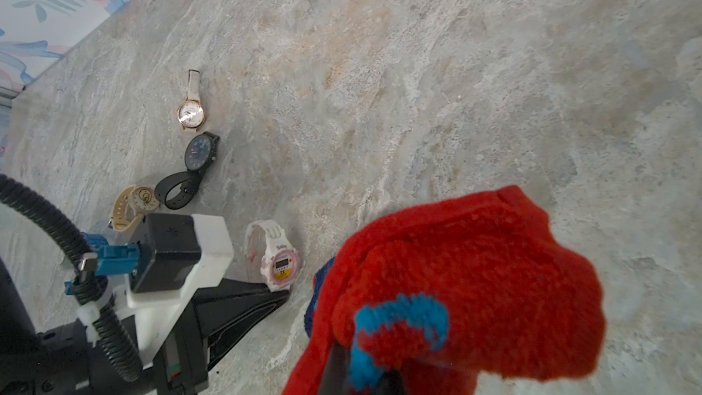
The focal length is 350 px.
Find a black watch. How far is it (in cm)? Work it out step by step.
Location: (199, 156)
Edges: (164, 204), (217, 136)
Span in pixels = sqrt((217 - 164)**2 + (204 - 136)**2) = 86 px
Physical span ~ 9.1 cm
Depth = focal length * physical span / span in pixels = 350 * 9.1 / 86 = 37.0 cm
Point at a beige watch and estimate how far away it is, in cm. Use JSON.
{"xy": [189, 113], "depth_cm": 39.7}
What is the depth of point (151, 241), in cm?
17.8
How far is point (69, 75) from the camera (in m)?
0.606
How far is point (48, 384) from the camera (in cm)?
19.7
